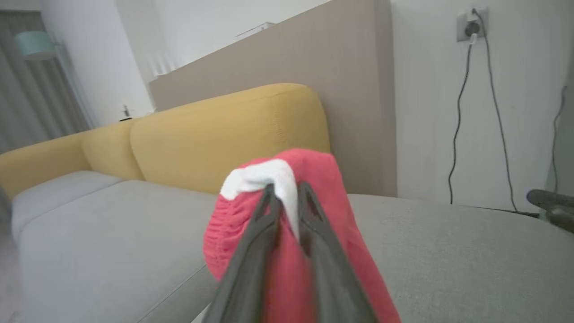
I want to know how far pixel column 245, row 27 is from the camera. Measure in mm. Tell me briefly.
Around 1174 millimeters.

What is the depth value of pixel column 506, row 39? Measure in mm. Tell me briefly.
653 millimeters, roughly.

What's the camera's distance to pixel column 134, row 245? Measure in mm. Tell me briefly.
Around 554 millimeters.

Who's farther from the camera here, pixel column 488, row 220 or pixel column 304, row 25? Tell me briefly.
Pixel column 304, row 25 lies farther out.

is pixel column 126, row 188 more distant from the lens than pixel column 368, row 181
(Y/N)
Y

